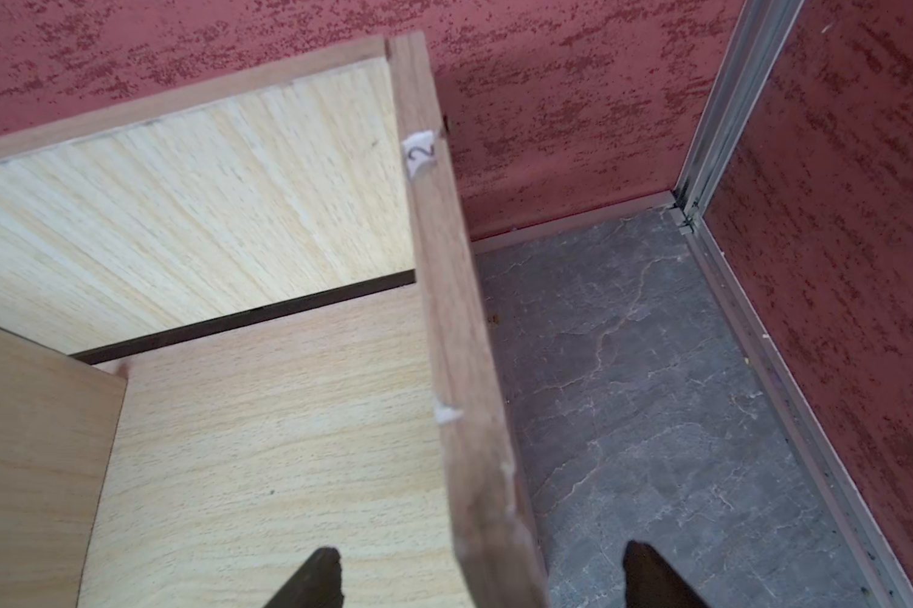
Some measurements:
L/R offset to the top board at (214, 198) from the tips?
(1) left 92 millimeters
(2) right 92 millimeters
1
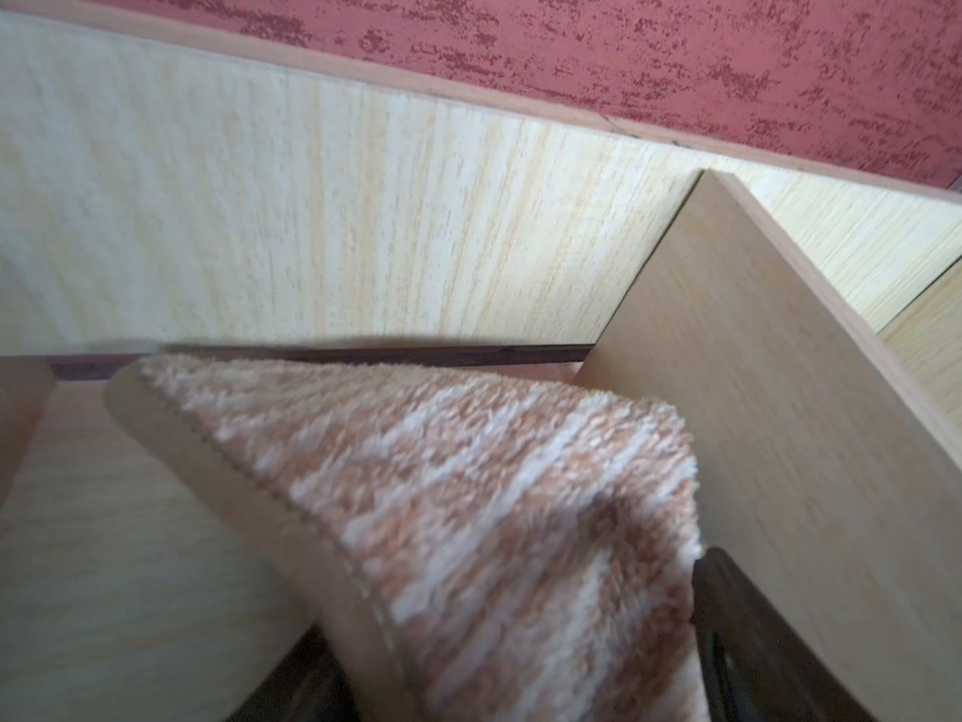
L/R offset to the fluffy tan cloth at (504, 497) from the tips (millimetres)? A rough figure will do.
Left 8 millimeters
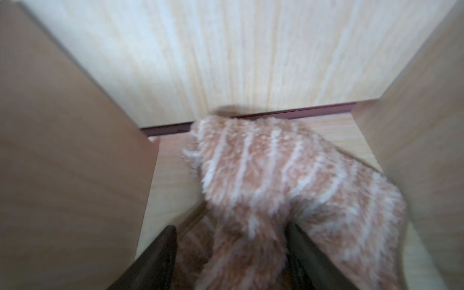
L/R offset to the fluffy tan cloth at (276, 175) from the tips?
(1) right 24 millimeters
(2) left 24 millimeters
1
